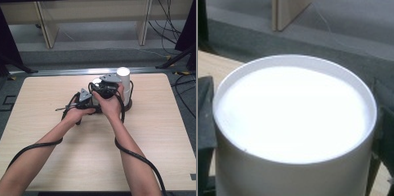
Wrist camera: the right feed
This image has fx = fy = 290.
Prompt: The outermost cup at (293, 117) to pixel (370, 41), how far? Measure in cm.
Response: Around 171.0 cm.

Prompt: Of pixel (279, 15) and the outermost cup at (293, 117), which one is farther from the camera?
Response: Pixel (279, 15).

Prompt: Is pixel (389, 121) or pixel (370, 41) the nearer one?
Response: Pixel (389, 121).

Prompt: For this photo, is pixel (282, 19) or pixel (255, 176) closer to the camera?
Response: Pixel (255, 176).

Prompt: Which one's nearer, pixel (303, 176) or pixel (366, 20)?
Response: Pixel (303, 176).

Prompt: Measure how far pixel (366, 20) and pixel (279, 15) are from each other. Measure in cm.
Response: Around 60.5 cm.

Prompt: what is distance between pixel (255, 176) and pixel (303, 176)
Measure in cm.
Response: Around 1.3 cm.

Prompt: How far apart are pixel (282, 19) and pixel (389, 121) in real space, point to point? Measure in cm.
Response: Around 170.7 cm.

